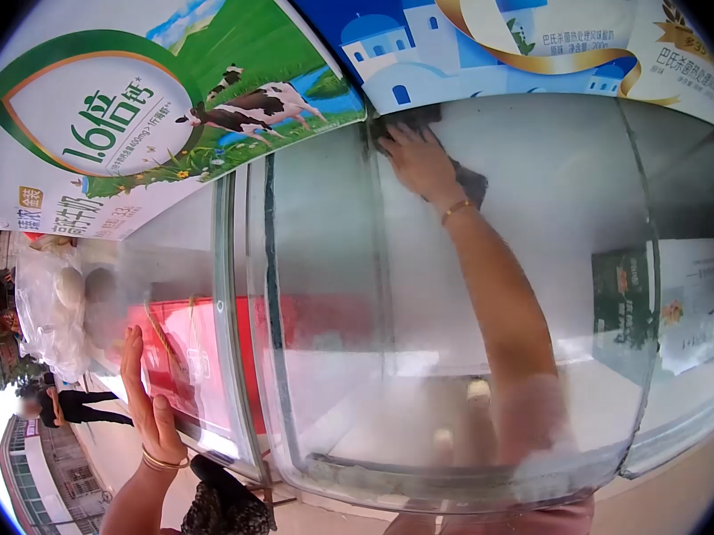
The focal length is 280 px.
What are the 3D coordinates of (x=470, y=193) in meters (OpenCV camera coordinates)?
(0.174, -0.114, 0.387)

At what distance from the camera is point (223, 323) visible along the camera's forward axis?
16.8cm

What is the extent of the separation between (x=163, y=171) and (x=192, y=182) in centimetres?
3.0

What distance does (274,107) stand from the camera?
111 mm

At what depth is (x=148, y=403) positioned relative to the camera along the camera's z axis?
0.178m

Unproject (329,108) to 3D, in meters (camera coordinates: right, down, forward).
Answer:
(-0.014, -0.080, 0.120)

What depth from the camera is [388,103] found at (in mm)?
127

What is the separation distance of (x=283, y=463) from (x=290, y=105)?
224 millimetres

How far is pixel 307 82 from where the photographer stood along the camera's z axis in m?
0.098

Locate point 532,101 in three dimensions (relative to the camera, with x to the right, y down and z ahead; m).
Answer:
(0.314, -0.304, 0.353)

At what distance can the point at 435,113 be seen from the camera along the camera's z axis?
411 millimetres

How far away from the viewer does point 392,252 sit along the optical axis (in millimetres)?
432

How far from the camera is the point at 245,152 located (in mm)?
149

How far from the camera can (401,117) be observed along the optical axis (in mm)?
434
